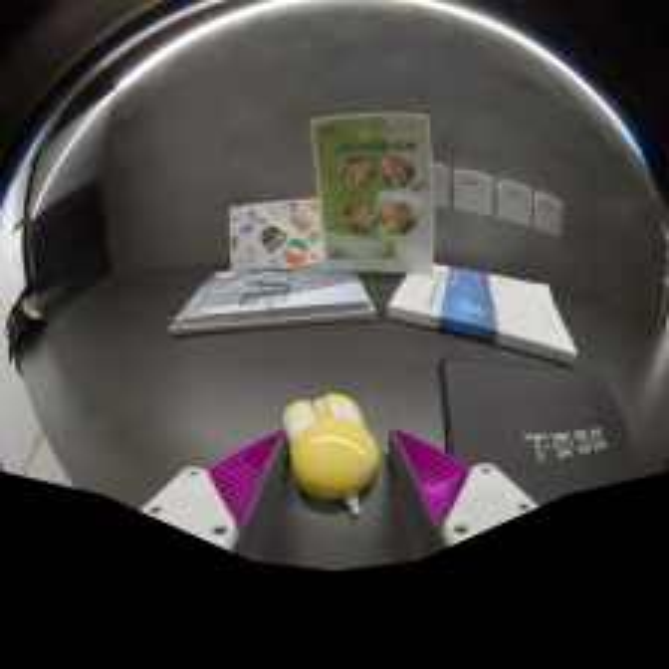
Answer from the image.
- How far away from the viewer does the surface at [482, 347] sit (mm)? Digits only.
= 302
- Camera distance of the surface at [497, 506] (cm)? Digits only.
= 6.2
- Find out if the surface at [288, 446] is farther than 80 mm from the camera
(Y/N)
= Y
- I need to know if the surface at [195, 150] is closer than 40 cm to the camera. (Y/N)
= N
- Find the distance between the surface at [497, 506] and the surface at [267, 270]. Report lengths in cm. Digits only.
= 53.8
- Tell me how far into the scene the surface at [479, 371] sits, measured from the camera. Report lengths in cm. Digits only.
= 26.0
